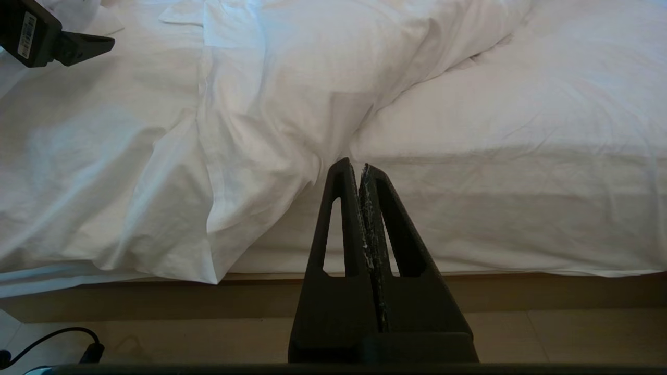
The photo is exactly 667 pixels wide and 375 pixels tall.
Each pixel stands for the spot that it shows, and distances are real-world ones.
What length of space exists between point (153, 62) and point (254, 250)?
268 millimetres

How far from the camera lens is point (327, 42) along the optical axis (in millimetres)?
361

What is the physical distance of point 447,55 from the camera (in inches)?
17.60

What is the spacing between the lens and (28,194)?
36.0 cm

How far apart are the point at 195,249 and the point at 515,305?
2.320ft

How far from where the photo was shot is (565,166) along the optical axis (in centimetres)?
41.3

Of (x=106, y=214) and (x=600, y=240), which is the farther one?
(x=600, y=240)

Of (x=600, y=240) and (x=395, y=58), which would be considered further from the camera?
(x=600, y=240)

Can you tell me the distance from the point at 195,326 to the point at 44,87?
0.54 meters

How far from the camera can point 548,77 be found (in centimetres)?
46.1

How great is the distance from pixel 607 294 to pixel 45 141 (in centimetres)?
101.7

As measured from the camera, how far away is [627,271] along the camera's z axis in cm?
53.2

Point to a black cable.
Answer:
(56, 333)

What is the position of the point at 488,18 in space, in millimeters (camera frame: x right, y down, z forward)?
(228, -259, 490)

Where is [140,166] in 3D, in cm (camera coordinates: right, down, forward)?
(-20.5, -3.0, 36.0)

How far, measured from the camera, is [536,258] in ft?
1.65

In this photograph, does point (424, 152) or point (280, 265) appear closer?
point (424, 152)

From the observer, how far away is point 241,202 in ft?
1.02
